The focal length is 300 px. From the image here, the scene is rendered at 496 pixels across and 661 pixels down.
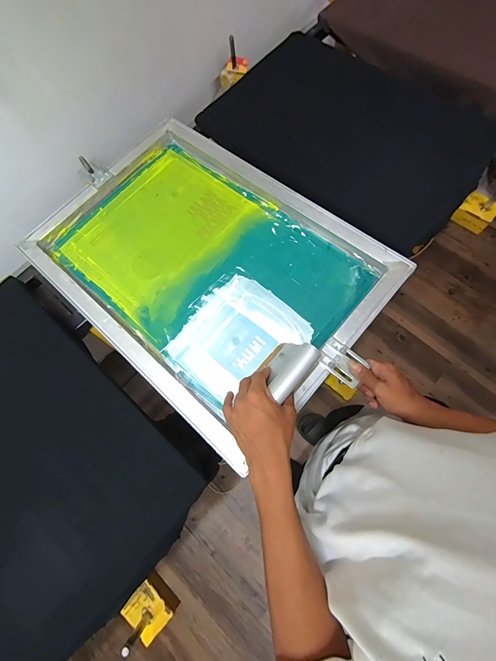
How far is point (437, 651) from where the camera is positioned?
0.16m

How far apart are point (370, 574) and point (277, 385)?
21.6 centimetres

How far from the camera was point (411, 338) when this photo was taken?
1412 mm

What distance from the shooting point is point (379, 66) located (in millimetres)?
806

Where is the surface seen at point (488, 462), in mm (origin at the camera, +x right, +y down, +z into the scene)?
(183, 100, 228)

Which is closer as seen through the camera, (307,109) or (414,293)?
(307,109)

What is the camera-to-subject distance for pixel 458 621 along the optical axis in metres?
0.16

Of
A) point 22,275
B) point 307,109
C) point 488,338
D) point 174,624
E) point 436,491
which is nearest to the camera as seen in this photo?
point 436,491

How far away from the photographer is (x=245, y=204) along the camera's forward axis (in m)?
0.65

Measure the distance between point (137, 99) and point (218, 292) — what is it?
612 mm

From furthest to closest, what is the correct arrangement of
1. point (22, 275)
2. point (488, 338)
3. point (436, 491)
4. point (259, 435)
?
point (488, 338) > point (22, 275) > point (259, 435) > point (436, 491)

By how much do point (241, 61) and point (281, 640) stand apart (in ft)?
3.89

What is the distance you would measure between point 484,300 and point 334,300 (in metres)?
1.33

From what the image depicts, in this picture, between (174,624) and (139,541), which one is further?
(174,624)

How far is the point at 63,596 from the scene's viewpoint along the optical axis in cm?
47.6

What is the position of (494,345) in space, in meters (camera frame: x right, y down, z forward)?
(1.144, 0.068, 1.391)

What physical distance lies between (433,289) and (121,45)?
59.48 inches

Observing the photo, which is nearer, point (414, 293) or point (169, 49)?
point (169, 49)

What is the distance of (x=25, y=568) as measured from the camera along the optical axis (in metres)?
0.48

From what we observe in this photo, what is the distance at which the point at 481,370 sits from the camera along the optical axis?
1.37 metres

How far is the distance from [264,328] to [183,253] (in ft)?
0.78

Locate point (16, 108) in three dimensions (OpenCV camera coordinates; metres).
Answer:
(-0.470, -0.451, 0.610)

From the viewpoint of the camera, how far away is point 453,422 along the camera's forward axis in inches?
15.56
